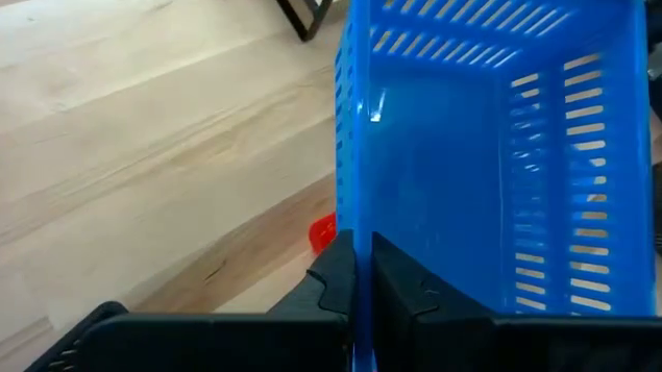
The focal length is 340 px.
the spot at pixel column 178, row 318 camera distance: 3.5 cm.
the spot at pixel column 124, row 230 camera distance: 24.3 cm.
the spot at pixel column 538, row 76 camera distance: 16.8 cm.
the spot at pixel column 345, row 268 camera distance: 7.7 cm.
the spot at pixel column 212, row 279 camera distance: 25.2 cm.
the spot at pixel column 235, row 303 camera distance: 25.3 cm.
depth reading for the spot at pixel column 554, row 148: 16.0 cm.
